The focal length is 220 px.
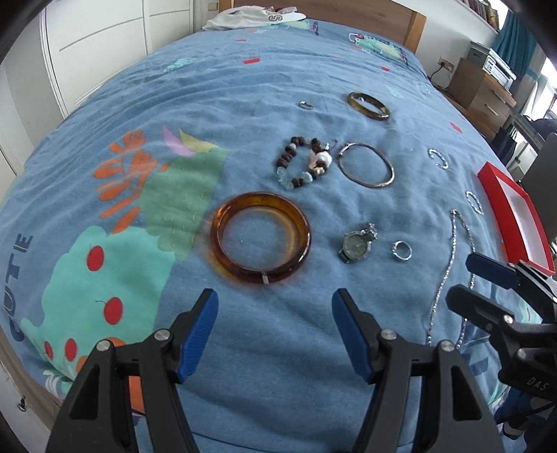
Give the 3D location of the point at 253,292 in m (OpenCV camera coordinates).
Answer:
(-0.017, 0.044, 0.142)

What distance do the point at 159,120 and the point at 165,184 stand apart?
123mm

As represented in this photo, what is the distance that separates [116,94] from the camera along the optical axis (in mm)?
309

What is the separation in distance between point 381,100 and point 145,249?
1.437 ft

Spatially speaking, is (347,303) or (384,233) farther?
(384,233)

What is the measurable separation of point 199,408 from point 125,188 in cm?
20.4

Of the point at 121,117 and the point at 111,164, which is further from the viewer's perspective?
the point at 121,117

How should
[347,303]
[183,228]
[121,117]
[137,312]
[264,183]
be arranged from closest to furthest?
[347,303] < [137,312] < [183,228] < [264,183] < [121,117]

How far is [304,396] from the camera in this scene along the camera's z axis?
0.346ft

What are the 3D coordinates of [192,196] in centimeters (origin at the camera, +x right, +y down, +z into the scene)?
(-7.4, -2.6, 17.6)

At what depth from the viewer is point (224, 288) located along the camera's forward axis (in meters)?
0.140

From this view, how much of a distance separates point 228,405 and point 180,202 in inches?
6.35

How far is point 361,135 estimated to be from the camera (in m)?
0.249

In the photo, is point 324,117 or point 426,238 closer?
point 426,238

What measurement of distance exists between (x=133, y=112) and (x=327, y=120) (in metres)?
0.284

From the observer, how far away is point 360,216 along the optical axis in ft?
0.608

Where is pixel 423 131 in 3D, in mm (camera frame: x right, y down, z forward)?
(257, -170, 295)

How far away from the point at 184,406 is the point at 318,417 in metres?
0.087

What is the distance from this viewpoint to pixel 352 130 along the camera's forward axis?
0.823 ft

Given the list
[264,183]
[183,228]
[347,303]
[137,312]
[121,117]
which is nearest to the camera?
[347,303]

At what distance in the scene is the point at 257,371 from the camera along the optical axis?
0.113m

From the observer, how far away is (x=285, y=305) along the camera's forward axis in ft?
0.456

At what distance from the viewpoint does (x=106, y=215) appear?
0.161 meters
